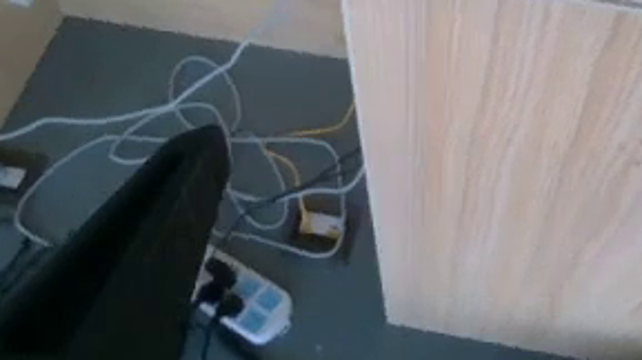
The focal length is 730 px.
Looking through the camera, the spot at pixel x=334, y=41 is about 1.195 m away.
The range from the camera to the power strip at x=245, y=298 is 1.059 m.
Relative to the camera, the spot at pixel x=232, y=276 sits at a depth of 1.070 m.
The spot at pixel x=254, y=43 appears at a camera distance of 1.254 m.
